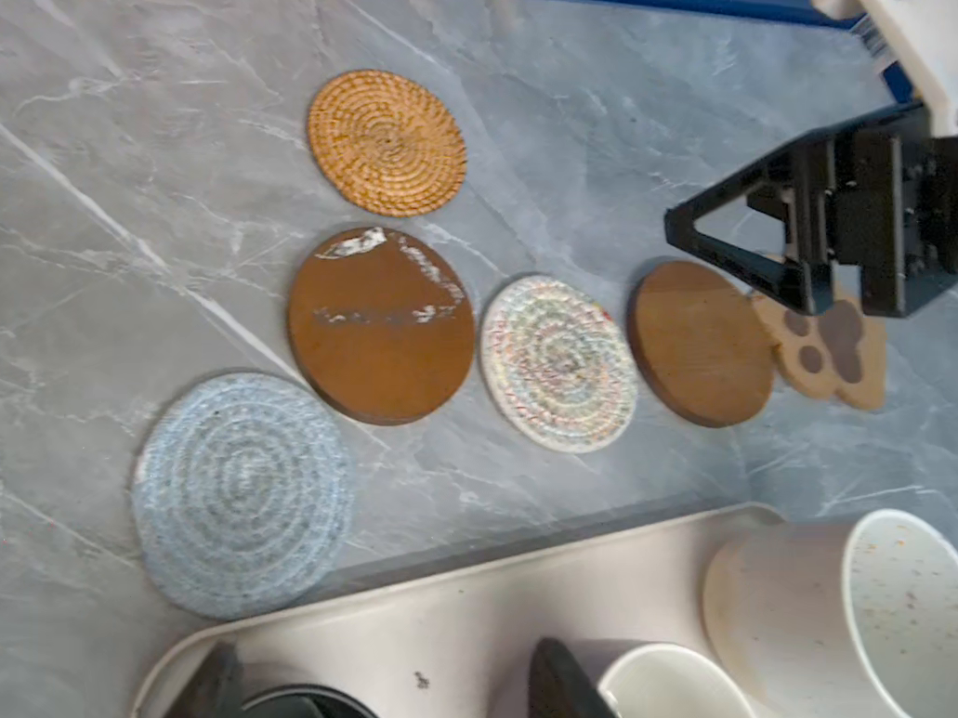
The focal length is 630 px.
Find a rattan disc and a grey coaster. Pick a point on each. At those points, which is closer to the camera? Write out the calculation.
Rattan disc: pixel (387, 144), depth ≈ 40.6 cm
Grey coaster: pixel (245, 469), depth ≈ 30.4 cm
Depths: 30.4 < 40.6
Answer: grey coaster
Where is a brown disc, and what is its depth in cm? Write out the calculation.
Position in the image: (382, 326)
Edge pixels: (335, 235), (424, 414)
Apparent span = √((424 - 335)² + (414 - 235)²) = 200 px
Real span ≈ 10.8 cm
Depth = focal length · real span / apparent span = 630 · 10.8 / 200 = 34.0 cm
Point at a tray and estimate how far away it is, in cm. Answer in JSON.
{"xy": [419, 647], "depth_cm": 30.1}
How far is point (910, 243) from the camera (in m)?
0.226
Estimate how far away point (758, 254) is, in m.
0.282
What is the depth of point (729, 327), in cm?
43.0
